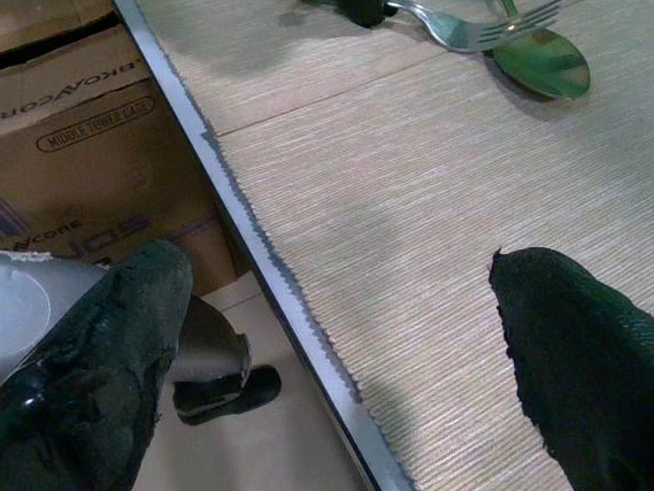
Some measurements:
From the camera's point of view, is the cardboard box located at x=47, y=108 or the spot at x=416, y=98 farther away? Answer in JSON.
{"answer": "cardboard box located at x=47, y=108"}
